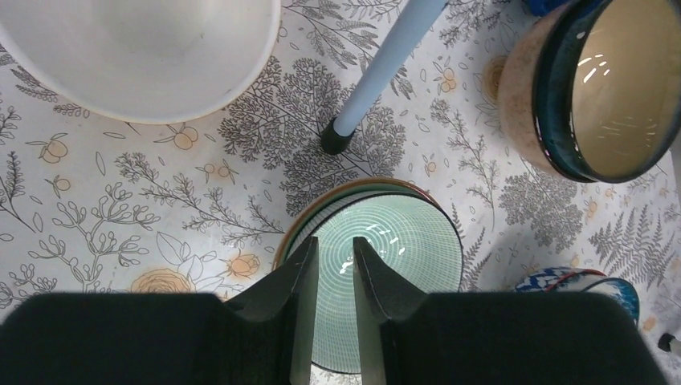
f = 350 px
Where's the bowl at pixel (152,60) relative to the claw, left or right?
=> Left.
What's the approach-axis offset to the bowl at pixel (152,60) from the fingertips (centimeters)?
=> 10 centimeters.
